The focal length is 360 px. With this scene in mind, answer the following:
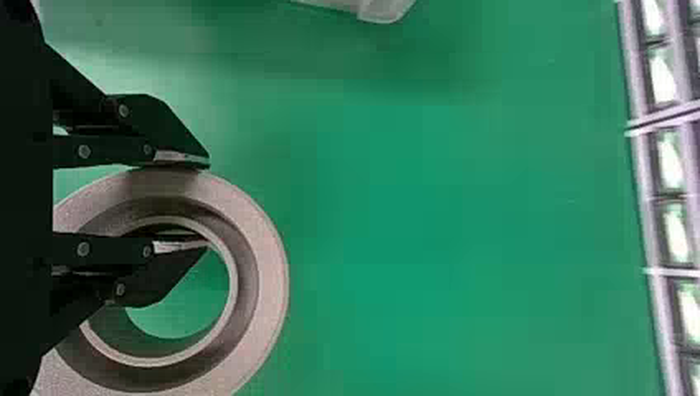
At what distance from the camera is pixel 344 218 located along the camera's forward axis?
11.48 inches

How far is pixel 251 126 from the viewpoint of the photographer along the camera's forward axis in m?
0.275

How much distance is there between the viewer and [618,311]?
0.382 metres

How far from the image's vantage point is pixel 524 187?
36.0cm

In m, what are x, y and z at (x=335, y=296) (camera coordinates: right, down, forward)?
(-0.012, 0.075, 0.281)

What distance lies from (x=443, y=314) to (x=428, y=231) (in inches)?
2.88

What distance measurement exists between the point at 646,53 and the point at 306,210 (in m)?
0.435

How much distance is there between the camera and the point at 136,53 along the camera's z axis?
25.3cm

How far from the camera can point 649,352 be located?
0.390 m

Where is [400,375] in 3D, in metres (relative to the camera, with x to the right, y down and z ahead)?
(0.040, 0.143, 0.291)

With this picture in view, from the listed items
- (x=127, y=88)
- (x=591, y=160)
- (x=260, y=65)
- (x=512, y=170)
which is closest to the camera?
(x=127, y=88)

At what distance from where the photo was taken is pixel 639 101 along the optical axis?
41.5 cm

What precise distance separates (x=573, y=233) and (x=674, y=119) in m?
0.165

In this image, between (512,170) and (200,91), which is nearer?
(200,91)

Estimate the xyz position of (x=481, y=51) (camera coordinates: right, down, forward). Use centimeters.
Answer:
(13.2, -15.3, 36.2)

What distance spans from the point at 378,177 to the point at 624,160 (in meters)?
0.319

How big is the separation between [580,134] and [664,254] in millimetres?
159

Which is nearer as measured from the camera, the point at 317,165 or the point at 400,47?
the point at 317,165

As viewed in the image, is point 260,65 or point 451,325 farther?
point 451,325

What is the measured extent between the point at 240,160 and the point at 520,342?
30.2cm

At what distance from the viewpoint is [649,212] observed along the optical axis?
1.307 feet

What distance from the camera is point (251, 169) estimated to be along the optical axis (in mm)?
271

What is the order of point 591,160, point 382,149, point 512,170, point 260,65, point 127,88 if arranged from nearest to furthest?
point 127,88, point 260,65, point 382,149, point 512,170, point 591,160
